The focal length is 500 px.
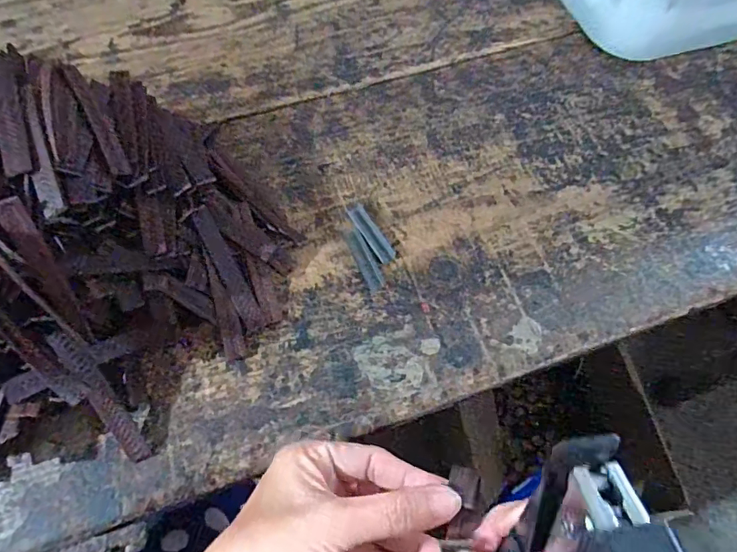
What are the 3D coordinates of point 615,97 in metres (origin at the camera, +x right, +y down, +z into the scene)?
(0.220, -0.159, 0.447)

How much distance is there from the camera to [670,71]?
46.3 cm

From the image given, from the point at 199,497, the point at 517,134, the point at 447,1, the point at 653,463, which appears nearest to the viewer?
the point at 199,497

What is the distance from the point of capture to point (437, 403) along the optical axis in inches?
12.99

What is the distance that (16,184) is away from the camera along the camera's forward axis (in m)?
0.27

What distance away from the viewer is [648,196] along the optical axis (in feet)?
1.31

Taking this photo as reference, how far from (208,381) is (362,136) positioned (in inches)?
9.09

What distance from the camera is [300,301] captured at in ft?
1.16

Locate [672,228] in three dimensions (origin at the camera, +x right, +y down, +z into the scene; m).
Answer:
(0.234, -0.037, 0.386)

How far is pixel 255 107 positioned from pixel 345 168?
0.10 metres

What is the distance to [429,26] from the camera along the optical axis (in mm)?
480

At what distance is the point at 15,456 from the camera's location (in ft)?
0.99

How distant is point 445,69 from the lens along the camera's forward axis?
1.506ft

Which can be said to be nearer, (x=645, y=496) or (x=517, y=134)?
(x=517, y=134)

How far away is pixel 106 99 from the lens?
336 millimetres

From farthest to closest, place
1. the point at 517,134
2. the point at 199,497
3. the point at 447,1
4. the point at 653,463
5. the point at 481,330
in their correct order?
the point at 653,463 → the point at 447,1 → the point at 517,134 → the point at 481,330 → the point at 199,497

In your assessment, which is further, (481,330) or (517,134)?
(517,134)

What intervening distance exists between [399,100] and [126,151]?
0.23m

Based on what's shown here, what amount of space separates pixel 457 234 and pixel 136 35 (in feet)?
1.18

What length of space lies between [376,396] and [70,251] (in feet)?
0.67

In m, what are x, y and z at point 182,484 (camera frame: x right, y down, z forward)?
(-0.112, 0.127, 0.304)

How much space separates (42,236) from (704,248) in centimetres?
44.6

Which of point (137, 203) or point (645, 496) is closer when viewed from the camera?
point (137, 203)
